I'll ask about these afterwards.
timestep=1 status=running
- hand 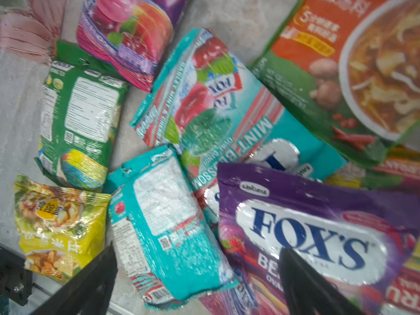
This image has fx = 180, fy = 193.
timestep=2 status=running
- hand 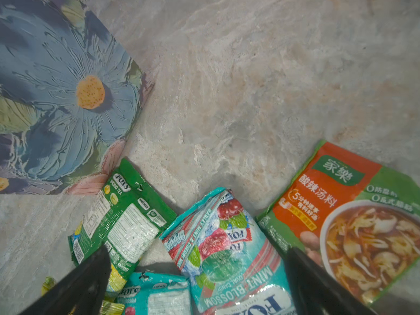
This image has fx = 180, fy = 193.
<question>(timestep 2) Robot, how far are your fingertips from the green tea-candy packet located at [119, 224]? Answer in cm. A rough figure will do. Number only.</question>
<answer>21</answer>
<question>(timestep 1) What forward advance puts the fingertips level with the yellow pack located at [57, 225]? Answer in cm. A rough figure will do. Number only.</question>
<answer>9</answer>
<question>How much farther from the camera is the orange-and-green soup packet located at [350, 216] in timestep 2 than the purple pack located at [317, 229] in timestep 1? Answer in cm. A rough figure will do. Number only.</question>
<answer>7</answer>
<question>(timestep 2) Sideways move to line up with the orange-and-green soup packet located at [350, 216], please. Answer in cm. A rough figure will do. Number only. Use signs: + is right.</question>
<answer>17</answer>
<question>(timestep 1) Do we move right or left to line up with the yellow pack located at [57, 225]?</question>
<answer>left</answer>
